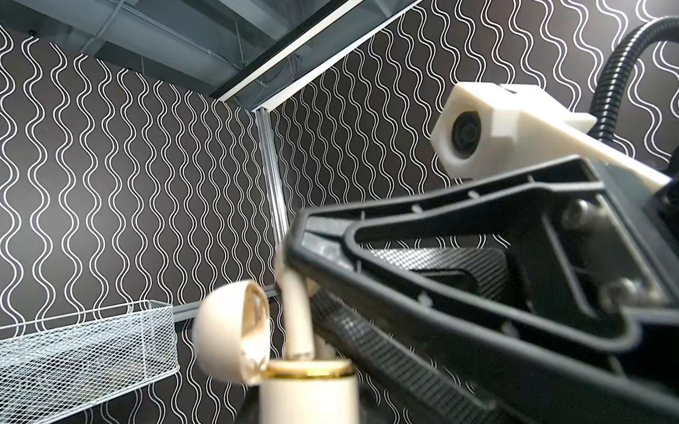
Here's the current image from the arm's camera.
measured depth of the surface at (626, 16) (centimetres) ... 58.5
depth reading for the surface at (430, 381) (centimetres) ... 8.0
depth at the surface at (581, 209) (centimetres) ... 7.9
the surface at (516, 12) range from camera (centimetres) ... 66.4
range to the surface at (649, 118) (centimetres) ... 57.1
